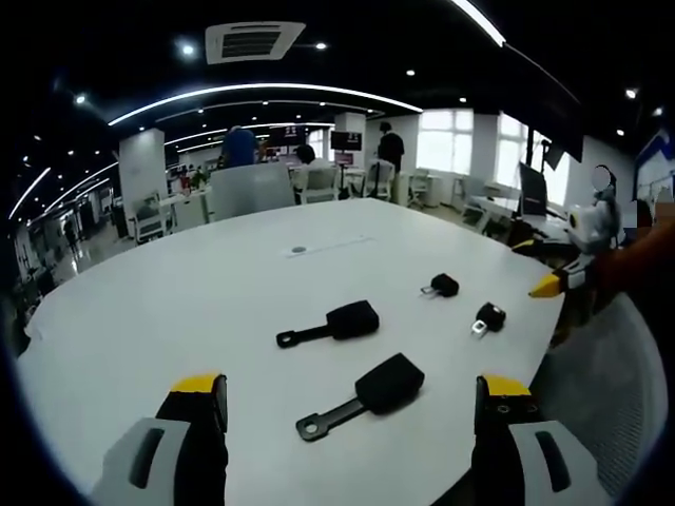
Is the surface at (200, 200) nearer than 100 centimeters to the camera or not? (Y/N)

N

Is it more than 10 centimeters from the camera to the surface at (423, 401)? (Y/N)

Y

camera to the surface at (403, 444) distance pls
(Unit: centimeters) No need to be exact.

Somewhere near 18 centimeters.

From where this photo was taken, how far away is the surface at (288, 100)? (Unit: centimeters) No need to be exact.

I'd estimate 374 centimeters.

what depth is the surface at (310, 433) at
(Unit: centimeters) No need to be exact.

19 centimeters or so.

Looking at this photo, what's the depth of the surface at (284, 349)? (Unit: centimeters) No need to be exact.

About 30 centimeters from the camera.

